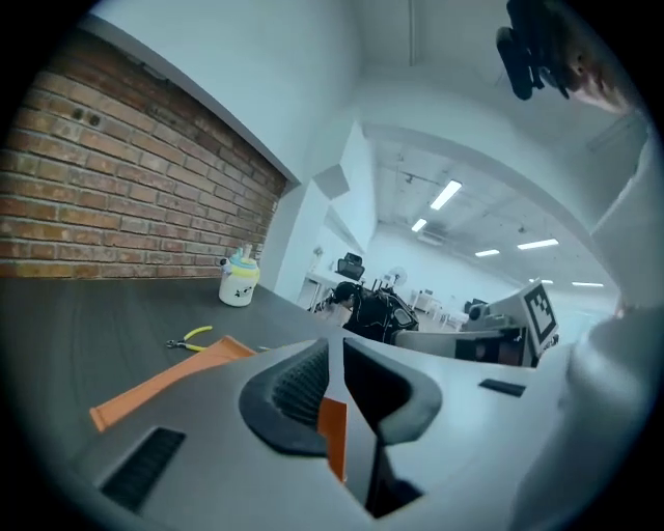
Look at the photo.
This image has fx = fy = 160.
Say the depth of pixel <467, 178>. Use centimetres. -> 213.2 cm
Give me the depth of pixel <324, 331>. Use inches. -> 22.0 in
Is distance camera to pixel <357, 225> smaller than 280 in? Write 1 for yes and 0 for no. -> 1
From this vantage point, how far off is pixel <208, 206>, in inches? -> 23.5 in
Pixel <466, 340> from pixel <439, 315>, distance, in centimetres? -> 623.6 cm
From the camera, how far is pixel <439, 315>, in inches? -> 189.3 in
